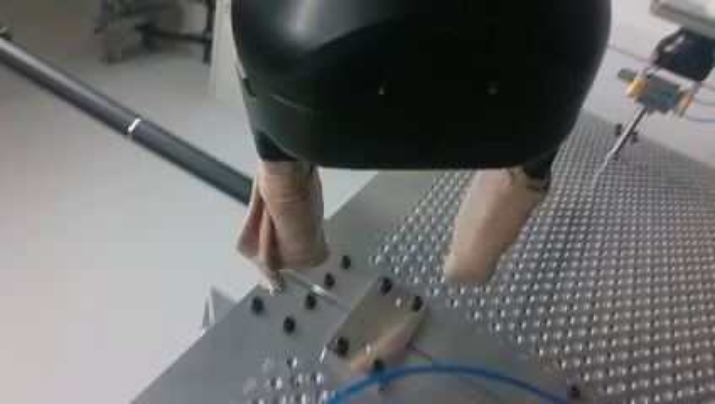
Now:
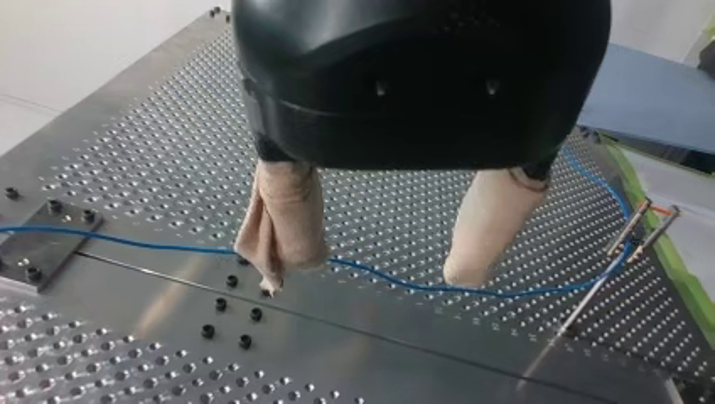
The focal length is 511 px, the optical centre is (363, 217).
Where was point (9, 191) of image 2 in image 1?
[343, 257]
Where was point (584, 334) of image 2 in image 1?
out of view
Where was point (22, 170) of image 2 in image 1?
[351, 235]
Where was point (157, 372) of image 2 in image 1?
out of view
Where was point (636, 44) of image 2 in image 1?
out of view
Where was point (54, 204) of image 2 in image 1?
[385, 281]
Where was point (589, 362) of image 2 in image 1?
out of view
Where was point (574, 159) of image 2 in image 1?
out of view
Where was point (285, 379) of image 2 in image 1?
out of view
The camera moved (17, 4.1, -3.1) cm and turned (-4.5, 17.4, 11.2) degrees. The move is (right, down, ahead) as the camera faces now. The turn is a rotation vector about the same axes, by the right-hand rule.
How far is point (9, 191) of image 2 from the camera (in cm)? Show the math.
Match in image 1: (343, 257)
Lens distortion: small
Corrected for the turn = (343, 257) rotated by (4.5, -17.4, -11.2) degrees = (187, 237)
Disparity in x = 187 - 9 = 178 px
Pixels from centre = 187 - 363 = -176 px
Depth = (focal length · move right - pixels from centre · move ahead) / disparity = (511 · 17 - (-176) · (-3.1)) / 178 = (8687 - 545.6) / 178 = 8141.4 / 178 = 45.7 cm
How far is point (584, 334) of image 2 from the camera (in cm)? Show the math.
Match in image 1: out of view, so can't triangulate
Estimated depth ≈ 54.1 cm
